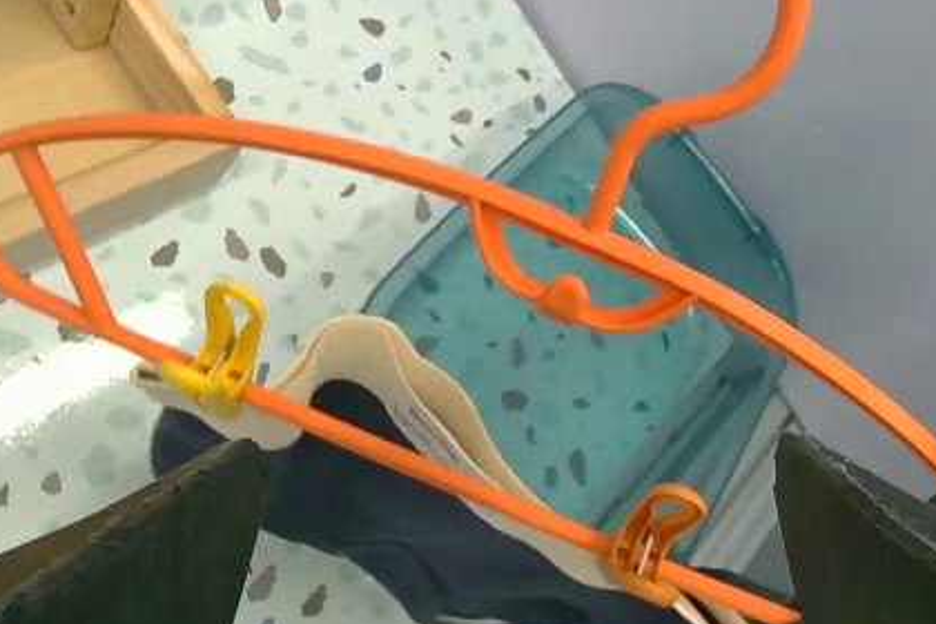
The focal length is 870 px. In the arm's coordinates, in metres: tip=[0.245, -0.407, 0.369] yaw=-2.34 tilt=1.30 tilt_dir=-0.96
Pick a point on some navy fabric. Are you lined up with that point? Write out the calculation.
Navy fabric: pixel (339, 504)
Spot straight below the gripper: (129, 590)
Error right in the image ≈ 0.044 m
Error up in the image ≈ 0.025 m
Image right, in the arm's axes = (cos(yaw), sin(yaw)) = (cos(-2.34), sin(-2.34)) = (-0.696, -0.718)
Image up, in the arm's axes = (-sin(yaw), cos(yaw)) = (0.718, -0.696)
Move = error right × image right + error up × image up = 0.044 × (-0.696, -0.718) + 0.025 × (0.718, -0.696) = (-0.013, -0.049) m
New position = tip + move = (0.245, -0.407) + (-0.013, -0.049) = (0.232, -0.456) m
Length of the move = √((-0.013)² + (-0.049)²) = 0.051 m
Lined up (within 0.02 m)? 0.051 ≥ 0.02, so no
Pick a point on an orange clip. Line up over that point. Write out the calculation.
Orange clip: pixel (640, 544)
Spot straight below the gripper: (129, 590)
Error right in the image ≈ 0.091 m
Error up in the image ≈ 0.000 m
Image right, in the arm's axes = (cos(yaw), sin(yaw)) = (cos(-2.34), sin(-2.34)) = (-0.696, -0.718)
Image up, in the arm's axes = (-sin(yaw), cos(yaw)) = (0.718, -0.696)
Move = error right × image right + error up × image up = 0.091 × (-0.696, -0.718) + 0.000 × (0.718, -0.696) = (-0.063, -0.065) m
New position = tip + move = (0.245, -0.407) + (-0.063, -0.065) = (0.182, -0.472) m
Length of the move = √((-0.063)² + (-0.065)²) = 0.091 m
Lined up before moving (within 0.02 m)? 0.091 ≥ 0.02, so no
